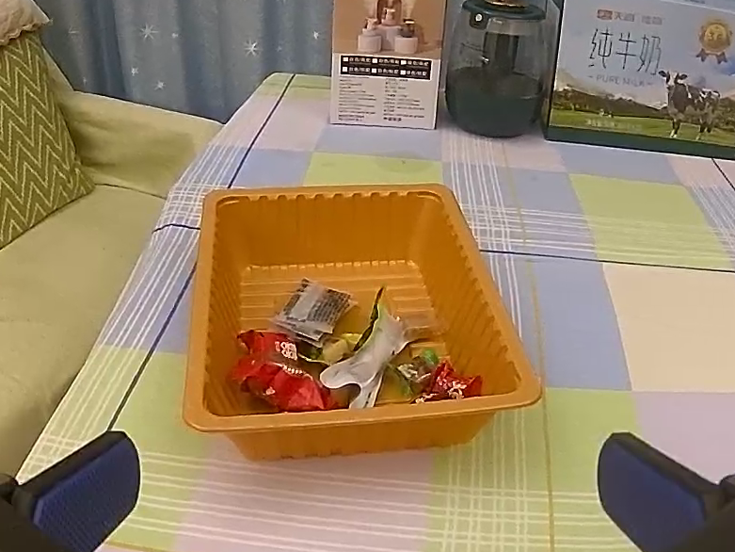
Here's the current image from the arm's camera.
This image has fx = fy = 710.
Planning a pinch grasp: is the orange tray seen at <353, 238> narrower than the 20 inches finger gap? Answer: yes
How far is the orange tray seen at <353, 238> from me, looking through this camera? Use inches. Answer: 24.4 inches
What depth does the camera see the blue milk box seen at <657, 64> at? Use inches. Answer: 31.5 inches
